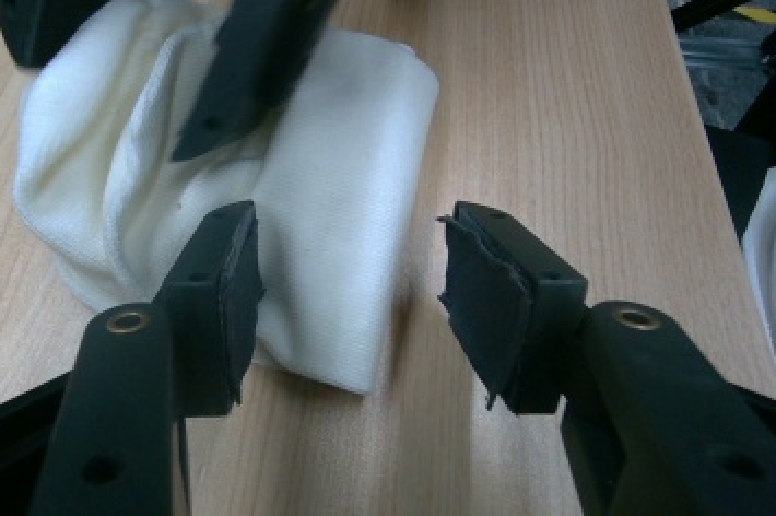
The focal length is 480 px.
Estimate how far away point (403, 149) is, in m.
0.099
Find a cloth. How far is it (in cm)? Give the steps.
Position in the image: (112, 204)
Opposite edges: (21, 141), (408, 223)
Span in the image = √((408 − 21)² + (223 − 141)²) = 396 px
Physical span ≈ 7.2 cm
Distance from the camera = focal length × physical span ÷ span in the image = 480 × 7.2 ÷ 396 = 8.7 cm
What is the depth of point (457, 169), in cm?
13.0
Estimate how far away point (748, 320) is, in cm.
11.0
